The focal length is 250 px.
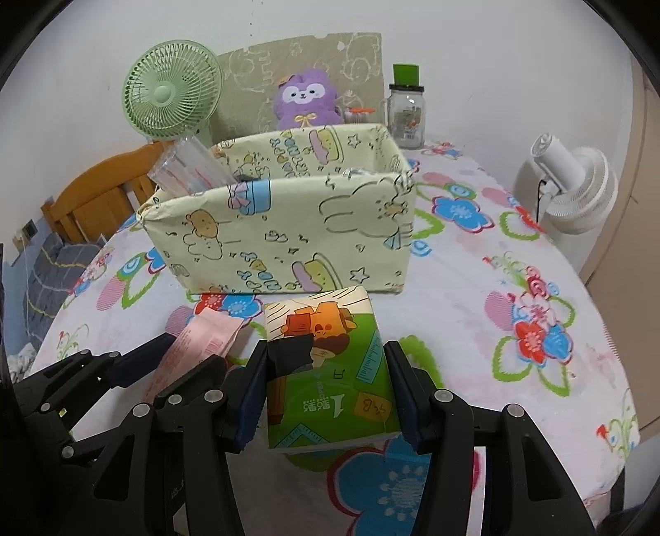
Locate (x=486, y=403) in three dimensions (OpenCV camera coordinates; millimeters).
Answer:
(100, 77, 124)

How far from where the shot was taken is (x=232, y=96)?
48.3 centimetres

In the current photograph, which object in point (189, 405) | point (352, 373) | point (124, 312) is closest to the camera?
point (189, 405)

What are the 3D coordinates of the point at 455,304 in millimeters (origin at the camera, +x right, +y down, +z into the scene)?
(100, 17, 182)

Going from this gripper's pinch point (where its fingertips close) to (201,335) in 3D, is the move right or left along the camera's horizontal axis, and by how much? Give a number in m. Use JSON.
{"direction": "left", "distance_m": 0.085}

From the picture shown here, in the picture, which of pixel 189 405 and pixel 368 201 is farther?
pixel 368 201

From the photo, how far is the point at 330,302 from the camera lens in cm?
11.9

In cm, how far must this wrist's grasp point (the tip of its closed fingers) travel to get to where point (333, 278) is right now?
6.8

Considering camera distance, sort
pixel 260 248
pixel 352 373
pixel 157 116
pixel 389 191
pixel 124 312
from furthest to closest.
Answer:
1. pixel 157 116
2. pixel 124 312
3. pixel 260 248
4. pixel 389 191
5. pixel 352 373

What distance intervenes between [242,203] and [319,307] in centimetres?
7.9

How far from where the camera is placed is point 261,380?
94 mm

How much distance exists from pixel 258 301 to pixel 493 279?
8.16 inches

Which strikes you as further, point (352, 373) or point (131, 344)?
point (131, 344)

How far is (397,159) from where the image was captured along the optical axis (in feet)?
0.483

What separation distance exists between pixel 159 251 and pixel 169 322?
6.8 cm

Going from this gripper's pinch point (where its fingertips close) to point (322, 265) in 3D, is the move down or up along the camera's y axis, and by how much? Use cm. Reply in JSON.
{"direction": "up", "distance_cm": 4.8}

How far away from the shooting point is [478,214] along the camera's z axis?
0.270m

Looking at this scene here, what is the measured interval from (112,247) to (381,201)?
0.448 metres

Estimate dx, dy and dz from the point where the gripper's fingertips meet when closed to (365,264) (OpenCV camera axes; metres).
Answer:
(0.025, -0.049, 0.043)

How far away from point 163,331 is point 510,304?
0.301 metres

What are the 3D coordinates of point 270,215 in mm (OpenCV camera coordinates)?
(-35, -41, 147)

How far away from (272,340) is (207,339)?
67 millimetres

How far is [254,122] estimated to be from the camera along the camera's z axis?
21.33 inches

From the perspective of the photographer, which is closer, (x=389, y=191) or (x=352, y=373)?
(x=352, y=373)

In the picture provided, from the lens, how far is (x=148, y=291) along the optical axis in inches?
9.05

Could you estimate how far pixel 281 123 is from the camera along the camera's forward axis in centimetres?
45.1

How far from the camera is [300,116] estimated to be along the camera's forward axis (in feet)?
1.413
